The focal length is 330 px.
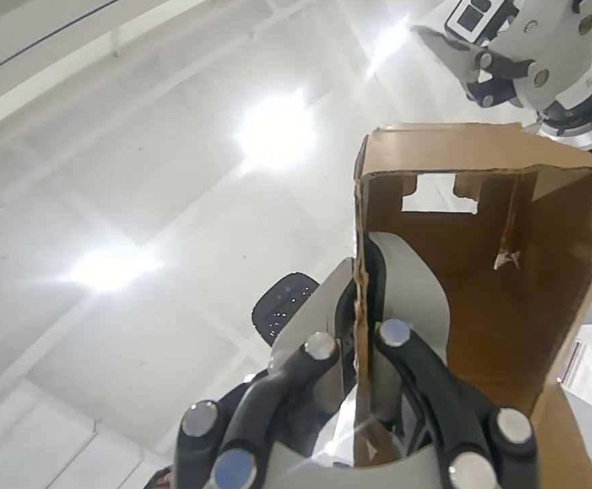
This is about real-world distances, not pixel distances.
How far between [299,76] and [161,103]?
1.452 meters

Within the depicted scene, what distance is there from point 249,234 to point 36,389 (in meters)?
2.670

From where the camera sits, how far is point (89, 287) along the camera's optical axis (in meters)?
3.254

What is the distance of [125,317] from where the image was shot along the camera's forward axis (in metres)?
3.400

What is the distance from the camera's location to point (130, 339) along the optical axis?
3439mm

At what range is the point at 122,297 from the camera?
3.366m

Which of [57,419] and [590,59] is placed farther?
[57,419]

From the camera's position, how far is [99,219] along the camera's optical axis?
10.478ft

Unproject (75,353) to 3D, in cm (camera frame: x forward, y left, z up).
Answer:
(333.9, 214.2, -106.0)

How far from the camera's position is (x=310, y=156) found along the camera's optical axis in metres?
3.695

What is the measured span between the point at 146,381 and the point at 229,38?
361.7 cm

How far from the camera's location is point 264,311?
26.19 inches

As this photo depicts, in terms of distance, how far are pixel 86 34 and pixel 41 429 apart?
3.761 metres

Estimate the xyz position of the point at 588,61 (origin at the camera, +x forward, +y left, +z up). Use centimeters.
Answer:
(19.0, -20.3, 12.9)

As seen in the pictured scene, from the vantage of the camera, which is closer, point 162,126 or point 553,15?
point 553,15

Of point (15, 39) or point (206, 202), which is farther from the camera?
point (206, 202)

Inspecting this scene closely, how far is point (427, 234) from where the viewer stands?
0.599ft
